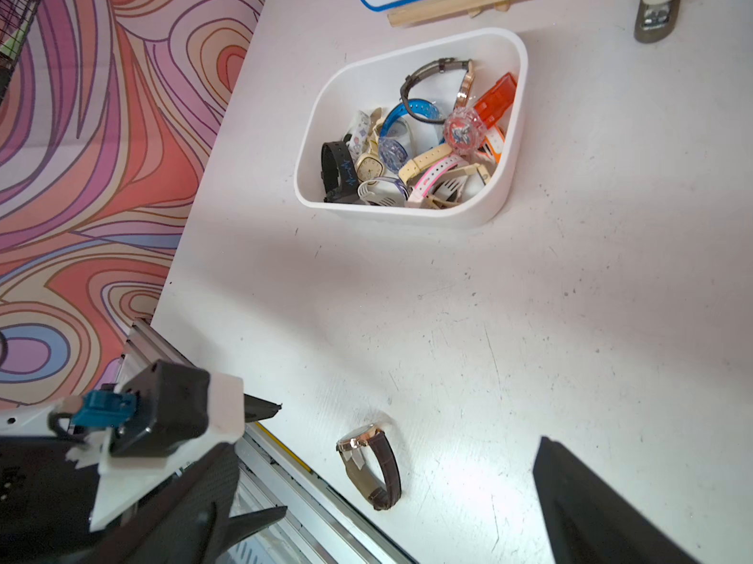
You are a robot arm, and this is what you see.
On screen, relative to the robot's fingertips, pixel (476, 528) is lower.
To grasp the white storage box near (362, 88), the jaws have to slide left.
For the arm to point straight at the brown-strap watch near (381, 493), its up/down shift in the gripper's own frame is 206 mm down.
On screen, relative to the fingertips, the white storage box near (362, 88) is higher.
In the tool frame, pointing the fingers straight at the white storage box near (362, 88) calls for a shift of 39 mm left and 105 mm up.
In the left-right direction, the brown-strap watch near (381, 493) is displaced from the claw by 11 mm left.
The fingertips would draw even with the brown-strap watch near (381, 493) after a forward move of 116 mm.
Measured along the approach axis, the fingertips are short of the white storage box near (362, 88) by 384 mm.
